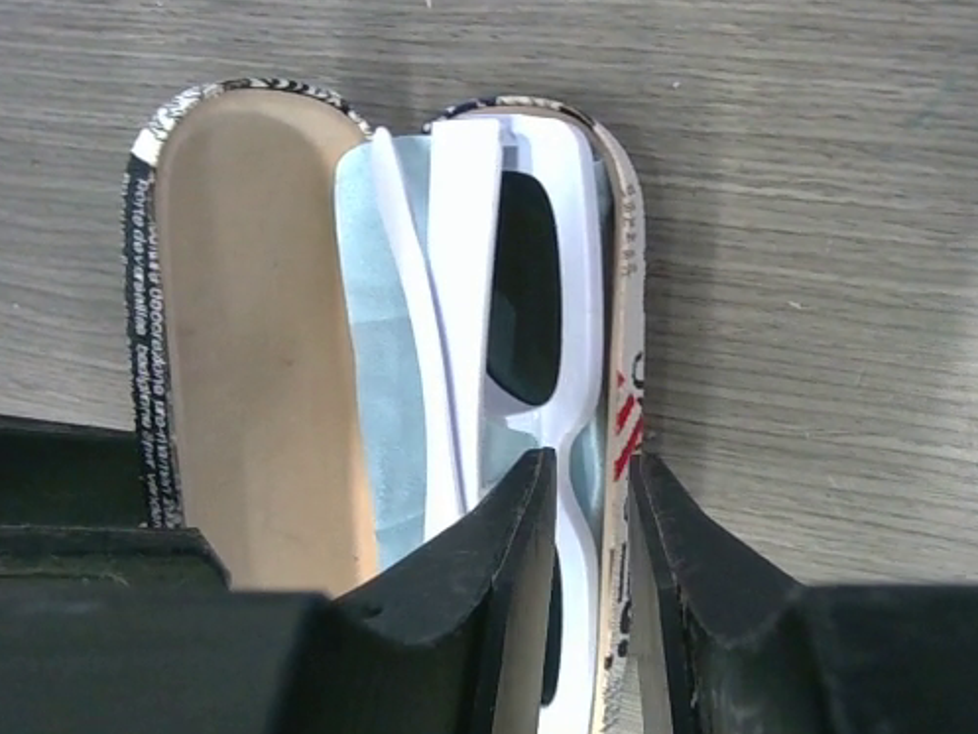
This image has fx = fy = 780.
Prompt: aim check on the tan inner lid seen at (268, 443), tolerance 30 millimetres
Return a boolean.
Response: False

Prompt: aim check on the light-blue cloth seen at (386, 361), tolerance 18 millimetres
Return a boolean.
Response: False

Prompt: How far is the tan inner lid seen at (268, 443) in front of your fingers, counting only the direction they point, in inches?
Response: 0.5

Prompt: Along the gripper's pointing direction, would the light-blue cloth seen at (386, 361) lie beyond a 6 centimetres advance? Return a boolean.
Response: False

